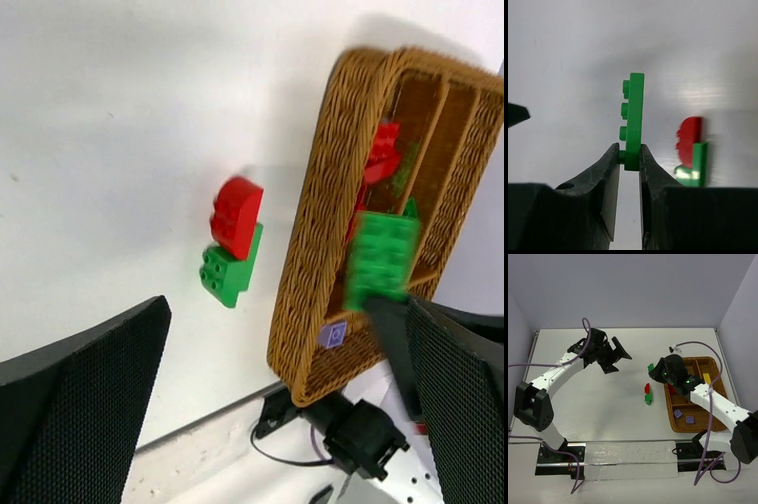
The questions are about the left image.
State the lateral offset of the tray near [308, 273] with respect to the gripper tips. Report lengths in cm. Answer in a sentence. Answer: Measured left/right from the fingertips, the tray near [308, 273] sits 1.1cm right.
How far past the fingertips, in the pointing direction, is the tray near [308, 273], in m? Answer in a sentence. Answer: To be level with the tray near [308, 273], the gripper must still advance 0.169m.
